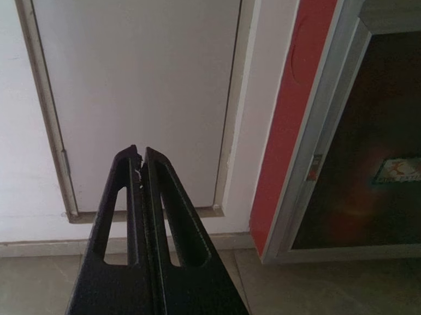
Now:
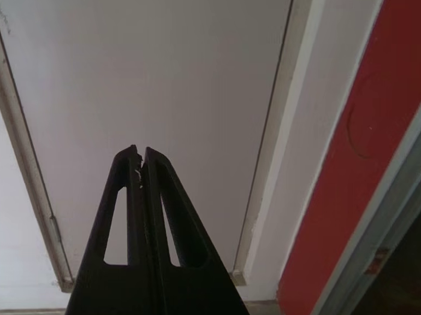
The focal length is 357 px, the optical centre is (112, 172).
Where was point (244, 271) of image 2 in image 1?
[222, 204]
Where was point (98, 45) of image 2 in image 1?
out of view
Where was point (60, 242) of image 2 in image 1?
[69, 175]
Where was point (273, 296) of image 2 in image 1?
[247, 228]
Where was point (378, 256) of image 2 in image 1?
[314, 162]
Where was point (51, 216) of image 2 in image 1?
[62, 149]
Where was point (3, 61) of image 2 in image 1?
[31, 12]
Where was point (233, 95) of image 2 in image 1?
[206, 41]
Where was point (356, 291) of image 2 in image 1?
[302, 200]
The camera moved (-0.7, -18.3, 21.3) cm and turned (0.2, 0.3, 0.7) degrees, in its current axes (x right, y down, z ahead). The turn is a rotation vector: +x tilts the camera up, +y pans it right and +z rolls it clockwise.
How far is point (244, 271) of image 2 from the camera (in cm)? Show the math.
Match in image 1: (222, 204)
Lens distortion: small
Without the rotation = (222, 204) rotated by (-0.2, -0.3, -0.7) degrees = (220, 204)
Shift in y = 204 - 271 = -67 px
Pixels from centre = 204 - 172 = 32 px
Depth = (focal length * move down - pixels from centre * move ahead) / shift = (357 * (-18.3) - 32 * 21.3) / (-67) = (-6533.1 - 681.6) / (-67) = -7214.7 / (-67) = 107.7 cm
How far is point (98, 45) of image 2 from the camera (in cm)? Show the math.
Match in image 1: out of view, so can't triangulate
Depth by eye: about 64.1 cm
